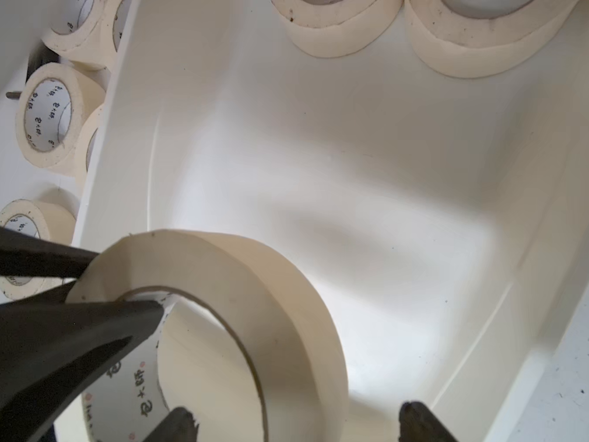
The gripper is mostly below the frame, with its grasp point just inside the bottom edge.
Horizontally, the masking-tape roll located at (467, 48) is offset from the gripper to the right.
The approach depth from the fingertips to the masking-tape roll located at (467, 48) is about 18.1 cm.
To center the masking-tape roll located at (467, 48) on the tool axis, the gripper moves 11.6 cm right and 11.8 cm up.
